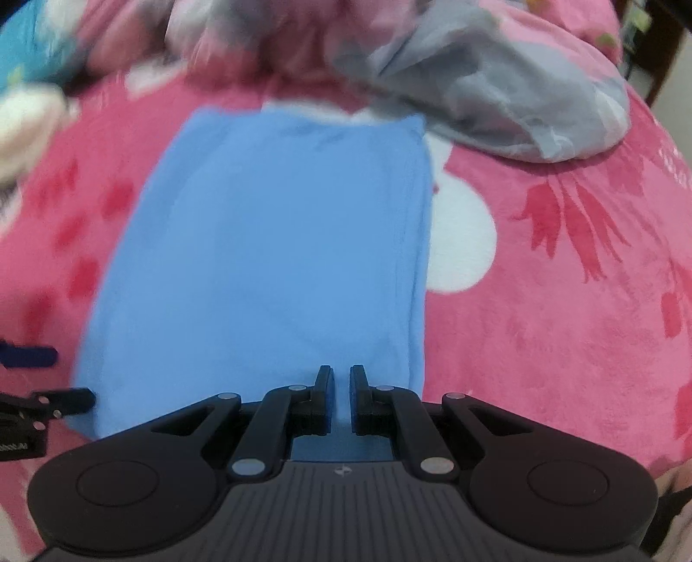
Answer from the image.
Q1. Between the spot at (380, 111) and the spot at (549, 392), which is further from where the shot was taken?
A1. spot at (380, 111)

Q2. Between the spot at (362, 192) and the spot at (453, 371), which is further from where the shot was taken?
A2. spot at (362, 192)

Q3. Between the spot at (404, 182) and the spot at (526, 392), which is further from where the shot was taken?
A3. spot at (404, 182)

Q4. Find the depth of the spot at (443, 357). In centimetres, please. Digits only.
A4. 17.8

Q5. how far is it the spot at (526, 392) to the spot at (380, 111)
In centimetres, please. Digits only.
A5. 26.1

